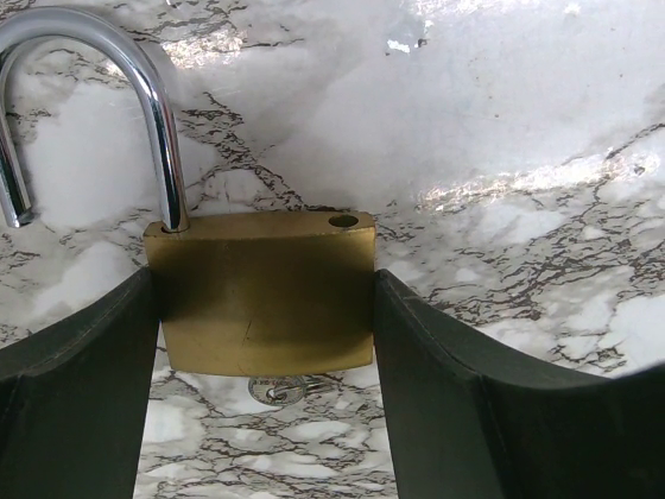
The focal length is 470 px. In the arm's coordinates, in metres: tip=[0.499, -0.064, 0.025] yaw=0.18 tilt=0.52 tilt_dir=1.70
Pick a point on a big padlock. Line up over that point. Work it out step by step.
Big padlock: pixel (267, 290)
Where the gripper would land: (268, 278)
Offset right in the picture ≈ -0.001 m
Offset up in the picture ≈ 0.002 m
Picture right, in the arm's axes = (cos(yaw), sin(yaw)) = (cos(0.18), sin(0.18)) = (0.984, 0.179)
Picture up, in the arm's axes = (-sin(yaw), cos(yaw)) = (-0.179, 0.984)
Move = offset right × picture right + offset up × picture up = -0.001 × (0.984, 0.179) + 0.002 × (-0.179, 0.984) = (-0.001, 0.002) m
Goal = tip + move = (0.499, -0.064) + (-0.001, 0.002) = (0.498, -0.062) m
Length of the move = √((-0.001)² + 0.002²) = 0.002 m
Lined up before moving (within 0.02 m)? 0.002 < 0.02, so yes
